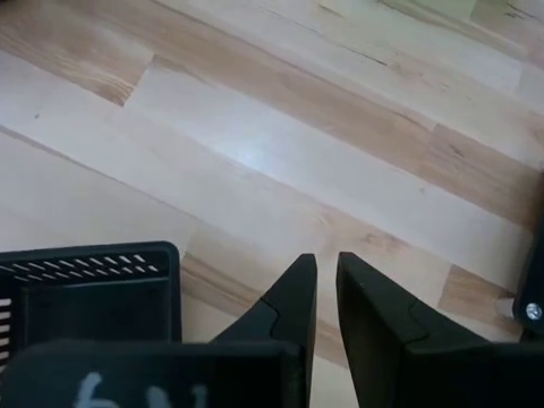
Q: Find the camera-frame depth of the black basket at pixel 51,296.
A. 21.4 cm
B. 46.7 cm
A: A. 21.4 cm
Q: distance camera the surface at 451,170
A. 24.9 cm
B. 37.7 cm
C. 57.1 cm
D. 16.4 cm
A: A. 24.9 cm
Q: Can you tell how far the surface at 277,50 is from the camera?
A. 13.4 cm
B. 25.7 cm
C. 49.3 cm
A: B. 25.7 cm
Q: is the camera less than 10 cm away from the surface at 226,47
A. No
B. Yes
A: A. No
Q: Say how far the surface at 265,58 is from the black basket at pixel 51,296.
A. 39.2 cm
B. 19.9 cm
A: B. 19.9 cm
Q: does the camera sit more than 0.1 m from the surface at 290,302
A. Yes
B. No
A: B. No
